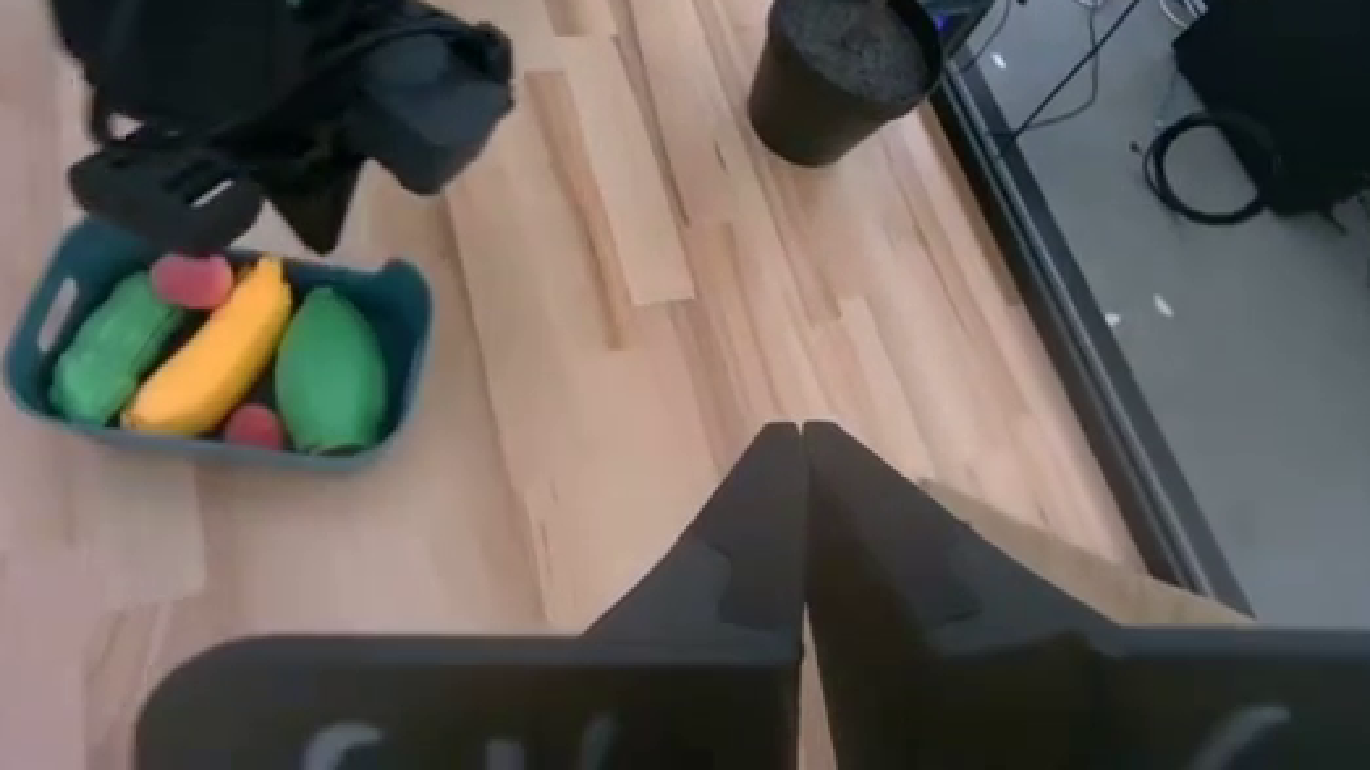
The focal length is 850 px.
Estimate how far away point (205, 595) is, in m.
0.372
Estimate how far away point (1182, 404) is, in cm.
184.5
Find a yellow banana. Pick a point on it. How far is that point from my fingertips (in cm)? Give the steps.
Where the fingertips would meet: at (809, 449), depth ≈ 10.9 cm
Yellow banana: at (195, 388), depth ≈ 36.9 cm
Ahead = object depth − fingertip depth = 36.9 − 10.9 = 26.0 cm
Right of the fingertips ≈ -24.2 cm
Down from the fingertips ≈ 1.8 cm
Straight-line distance = √(ahead² + right² + down²) = √(26.0² + (-24.2)² + 1.8²) = 35.6 cm
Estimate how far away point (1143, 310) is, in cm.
192.8
